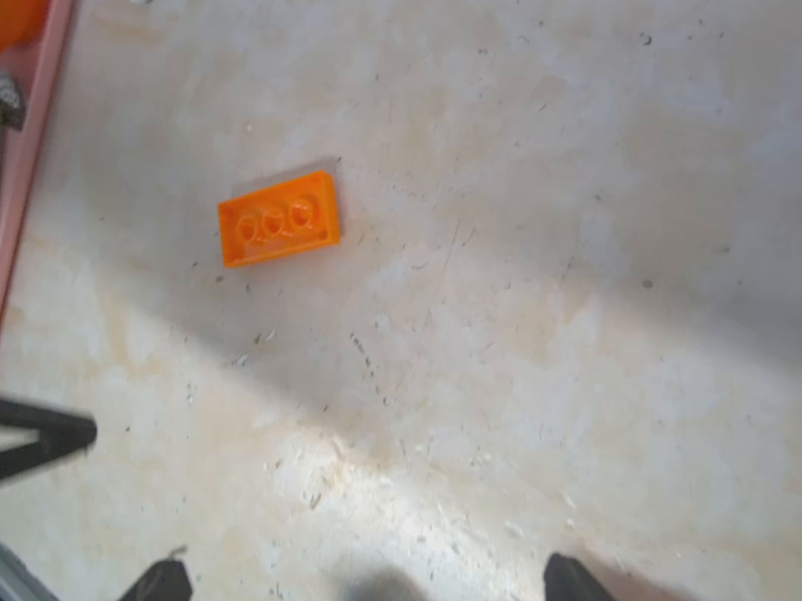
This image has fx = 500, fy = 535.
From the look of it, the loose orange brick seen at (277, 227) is 24.5 centimetres from the camera.
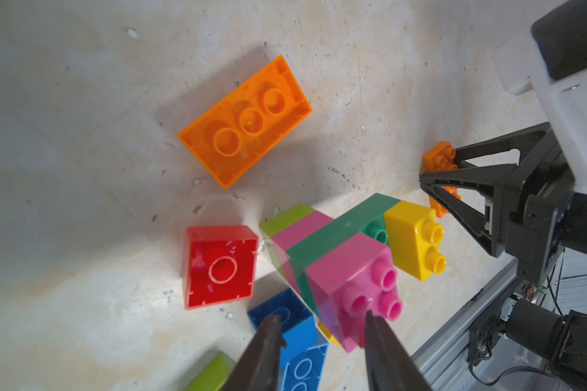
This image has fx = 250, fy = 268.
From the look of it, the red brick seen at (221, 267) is 11.9 centimetres from the camera.
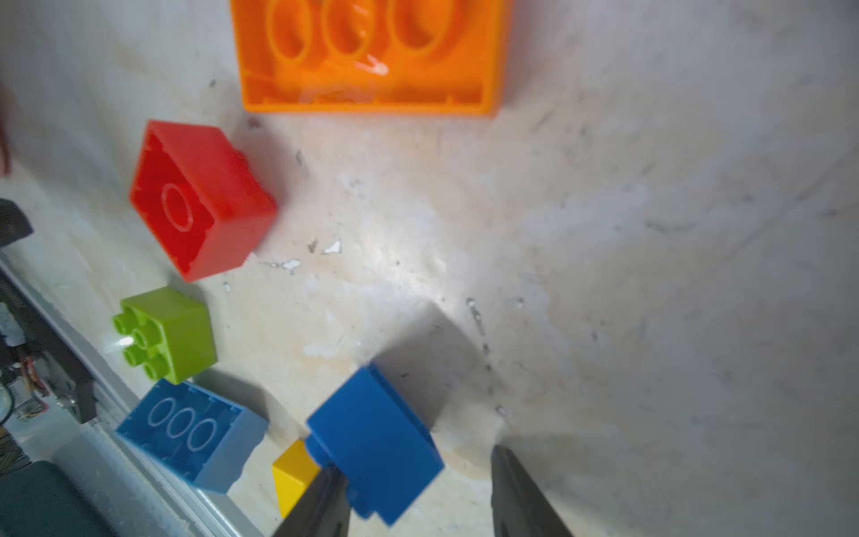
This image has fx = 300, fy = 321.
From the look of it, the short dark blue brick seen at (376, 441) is 8.4 centimetres from the camera.
